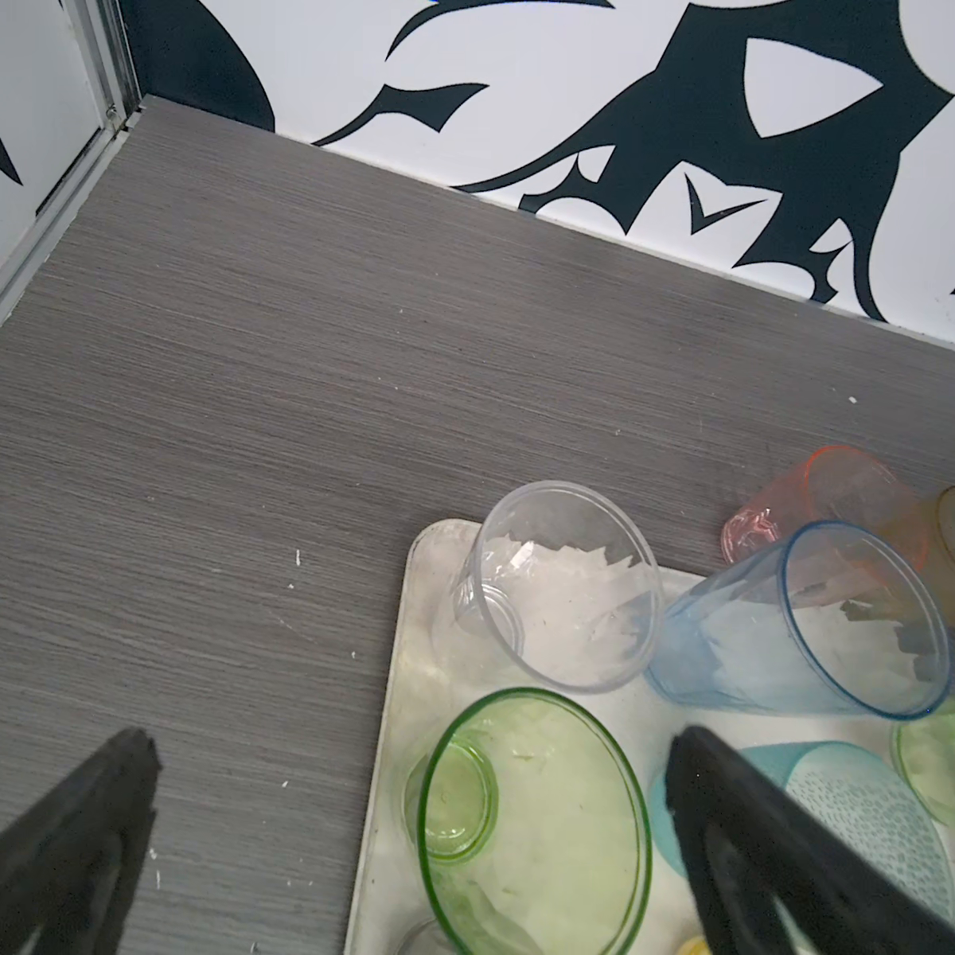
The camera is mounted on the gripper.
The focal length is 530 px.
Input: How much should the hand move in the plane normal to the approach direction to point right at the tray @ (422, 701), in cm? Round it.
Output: right 1 centimeter / down 17 centimeters
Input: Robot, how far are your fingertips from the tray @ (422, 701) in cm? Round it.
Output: 24 centimeters
